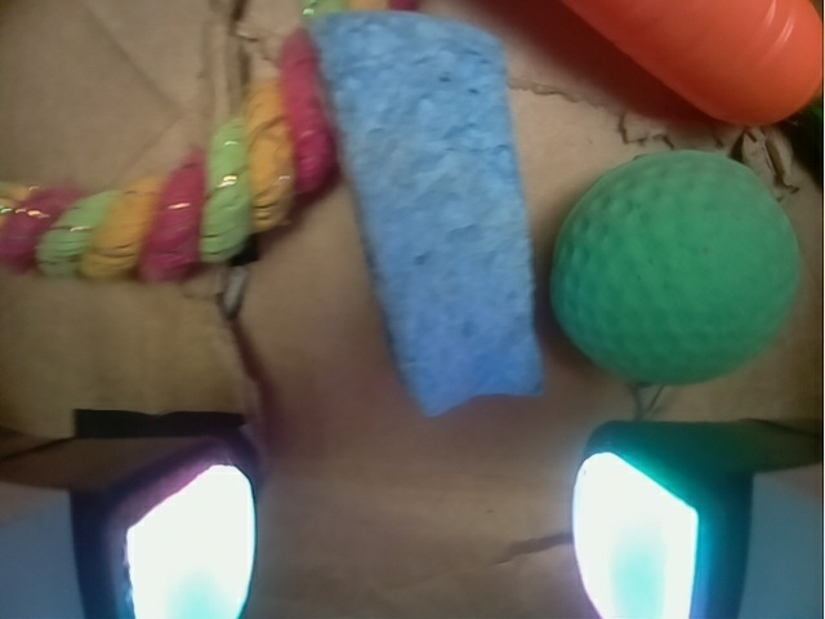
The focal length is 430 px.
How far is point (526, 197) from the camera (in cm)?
9.0
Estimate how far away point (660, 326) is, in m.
0.069
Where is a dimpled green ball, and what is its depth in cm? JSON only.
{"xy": [674, 280], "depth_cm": 6.6}
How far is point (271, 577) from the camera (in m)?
0.117
